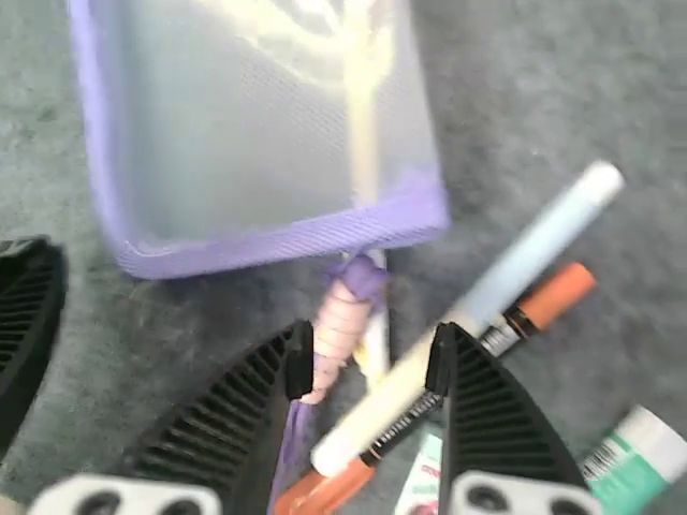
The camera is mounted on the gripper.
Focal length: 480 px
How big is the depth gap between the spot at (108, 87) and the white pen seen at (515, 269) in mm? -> 34
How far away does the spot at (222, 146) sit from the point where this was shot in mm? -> 193
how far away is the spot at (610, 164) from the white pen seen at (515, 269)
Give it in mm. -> 52
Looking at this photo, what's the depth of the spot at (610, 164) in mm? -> 173
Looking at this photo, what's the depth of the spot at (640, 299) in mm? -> 170
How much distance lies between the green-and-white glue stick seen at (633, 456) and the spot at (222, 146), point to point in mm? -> 184
